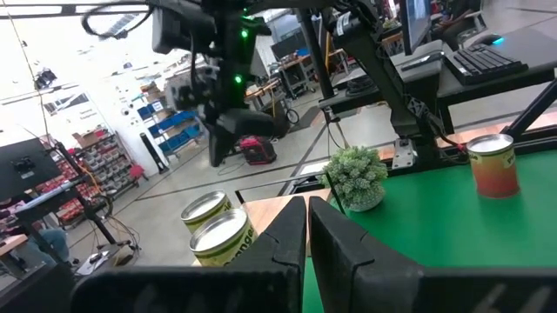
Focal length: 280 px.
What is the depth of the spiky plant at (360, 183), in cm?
60.2
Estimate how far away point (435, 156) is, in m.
0.665
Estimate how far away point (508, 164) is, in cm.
47.8
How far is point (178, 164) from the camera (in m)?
6.072
